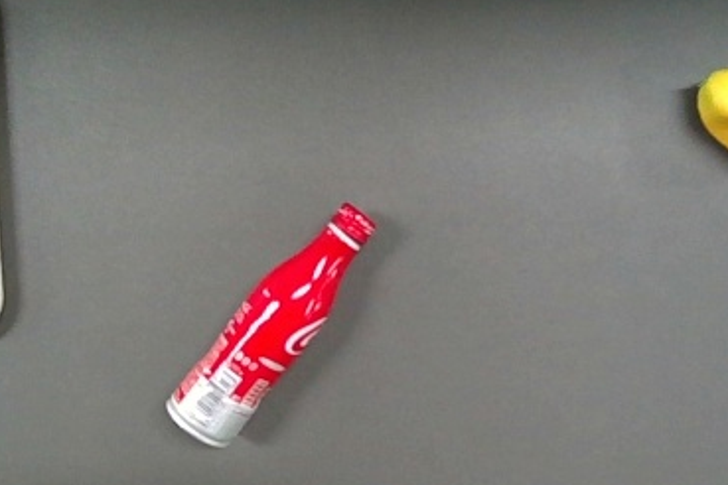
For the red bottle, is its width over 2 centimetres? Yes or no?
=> Yes.
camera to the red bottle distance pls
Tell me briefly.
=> About 51.1 centimetres.
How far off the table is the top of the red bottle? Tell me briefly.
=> Its top is 4.6 centimetres up.
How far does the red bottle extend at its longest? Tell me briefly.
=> I make the red bottle about 19.4 centimetres.
